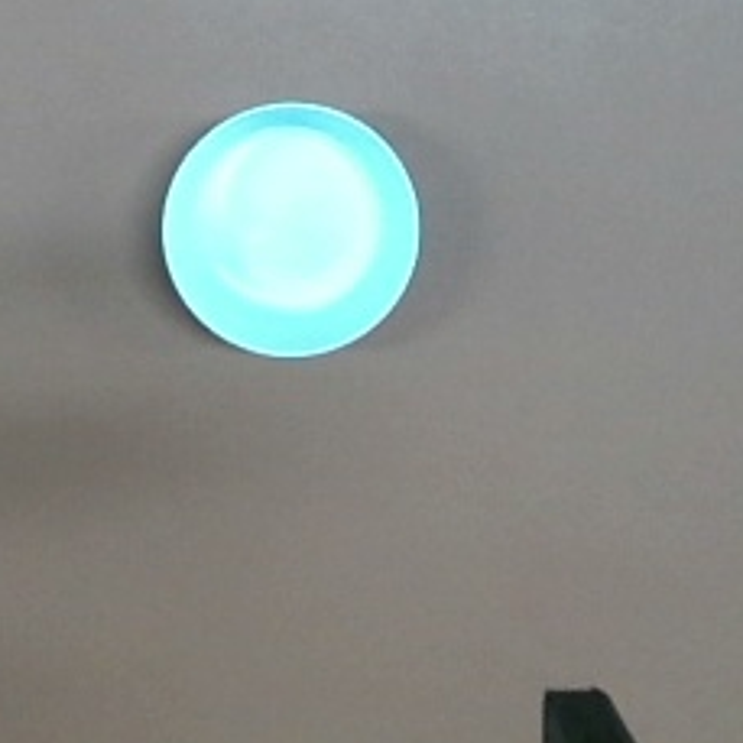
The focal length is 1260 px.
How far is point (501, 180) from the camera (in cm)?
61.7
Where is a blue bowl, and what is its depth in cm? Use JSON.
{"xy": [290, 206], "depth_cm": 60.5}
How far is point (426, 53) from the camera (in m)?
0.61
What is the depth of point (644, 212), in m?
0.62
